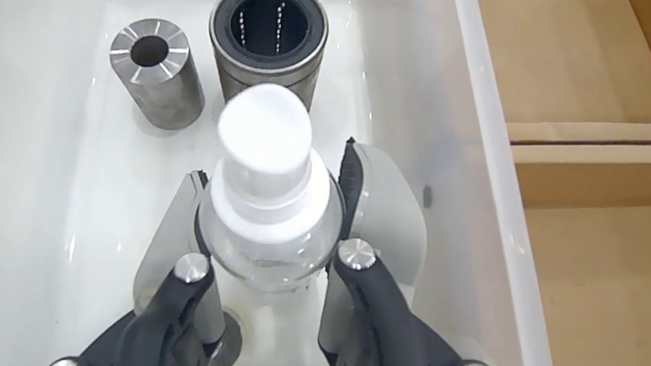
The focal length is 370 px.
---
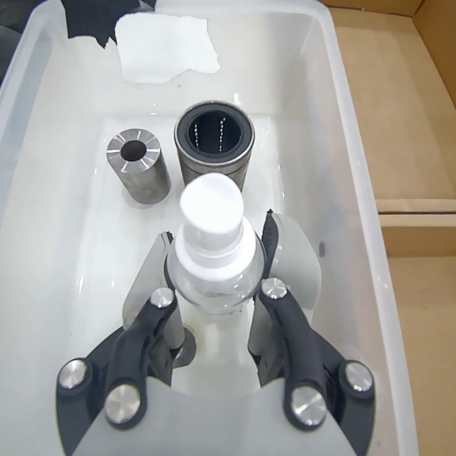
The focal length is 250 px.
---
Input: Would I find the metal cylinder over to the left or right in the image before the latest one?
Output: left
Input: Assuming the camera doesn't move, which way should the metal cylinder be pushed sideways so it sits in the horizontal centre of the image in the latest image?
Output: right
